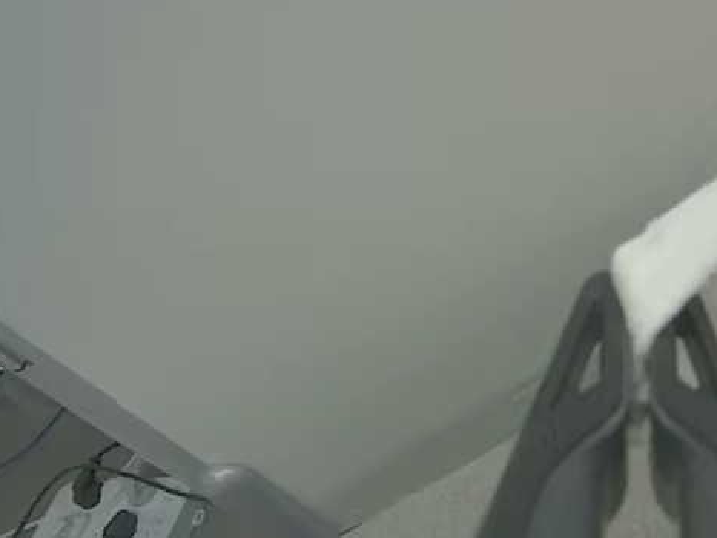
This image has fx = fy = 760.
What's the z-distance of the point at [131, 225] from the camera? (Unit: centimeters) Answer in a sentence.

The point at [131, 225] appears at a camera distance of 53.6 cm.

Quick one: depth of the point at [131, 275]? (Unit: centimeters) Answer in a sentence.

From where the picture was taken, the point at [131, 275] is about 56.2 cm away.

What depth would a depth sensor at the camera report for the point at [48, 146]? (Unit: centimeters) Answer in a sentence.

The point at [48, 146] is at a depth of 49.6 cm.

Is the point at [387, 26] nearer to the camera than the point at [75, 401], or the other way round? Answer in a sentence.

The point at [75, 401] and the point at [387, 26] differ in depth, and the closer of them is the point at [387, 26].

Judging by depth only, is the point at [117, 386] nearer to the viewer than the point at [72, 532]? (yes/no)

Yes.

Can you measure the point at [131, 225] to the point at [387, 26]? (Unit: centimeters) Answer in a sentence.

The point at [131, 225] and the point at [387, 26] sit about 20.7 cm from each other.

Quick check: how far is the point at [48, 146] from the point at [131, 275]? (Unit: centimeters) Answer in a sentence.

The estimated distance from the point at [131, 275] to the point at [48, 146] is 10.3 cm.

